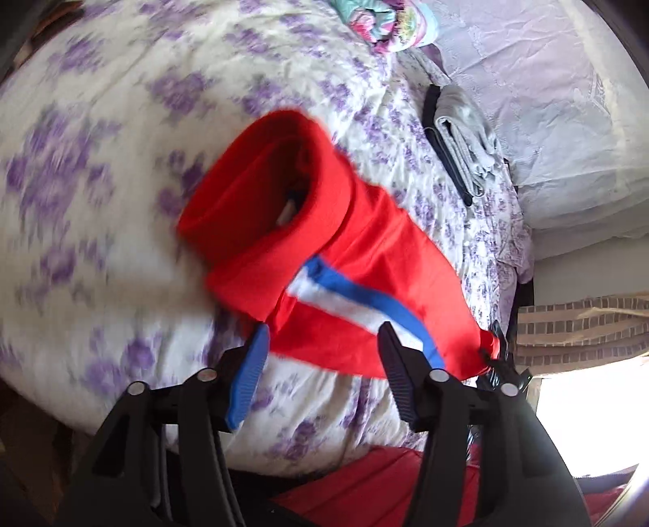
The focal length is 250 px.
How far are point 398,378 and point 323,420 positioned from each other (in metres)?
0.118

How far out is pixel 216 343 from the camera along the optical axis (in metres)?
0.123

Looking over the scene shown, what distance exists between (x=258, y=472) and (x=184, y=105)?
24.9 centimetres

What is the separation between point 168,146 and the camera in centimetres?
10.6

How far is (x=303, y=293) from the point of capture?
0.136 m

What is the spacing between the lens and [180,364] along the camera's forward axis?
0.107m

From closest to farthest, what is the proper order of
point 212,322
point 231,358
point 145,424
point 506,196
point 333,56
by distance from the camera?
point 145,424, point 231,358, point 212,322, point 333,56, point 506,196

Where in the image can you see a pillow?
(568, 121)

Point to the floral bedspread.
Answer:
[102,202]

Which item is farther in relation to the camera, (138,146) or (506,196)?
(506,196)

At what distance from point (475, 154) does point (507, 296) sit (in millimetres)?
649

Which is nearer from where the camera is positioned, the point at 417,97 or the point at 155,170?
the point at 155,170

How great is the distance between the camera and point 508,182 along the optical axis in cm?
64.8

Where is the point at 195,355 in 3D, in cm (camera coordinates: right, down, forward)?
(-6.7, 4.7, 11.3)

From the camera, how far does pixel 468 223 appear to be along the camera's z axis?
52.8 centimetres

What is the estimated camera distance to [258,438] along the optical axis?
0.134 m

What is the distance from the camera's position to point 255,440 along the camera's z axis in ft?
0.433

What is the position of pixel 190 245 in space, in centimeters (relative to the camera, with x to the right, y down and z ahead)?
(-6.7, -1.1, 11.5)

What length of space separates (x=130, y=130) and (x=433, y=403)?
0.184 meters
